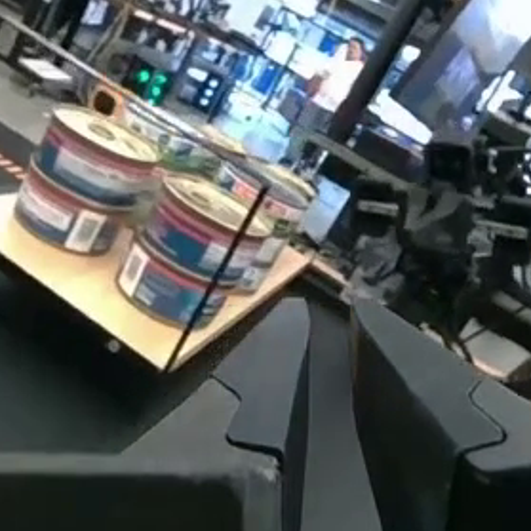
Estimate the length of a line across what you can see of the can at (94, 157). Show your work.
True size ≈ 7.8 cm
Endpoints: (46, 133), (148, 184)
Size in pixels = √((148 - 46)² + (184 - 133)²) = 114 px
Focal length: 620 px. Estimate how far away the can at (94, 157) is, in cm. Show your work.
Distance from the camera = focal length × true size / size in pixels = 620 × 7.8 / 114 = 42.4 cm
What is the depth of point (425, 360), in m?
0.079
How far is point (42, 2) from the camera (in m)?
4.403
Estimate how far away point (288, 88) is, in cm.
477.4
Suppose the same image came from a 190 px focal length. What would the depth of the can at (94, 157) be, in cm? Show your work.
Distance from the camera = focal length × true size / size in pixels = 190 × 7.8 / 114 = 13.0 cm
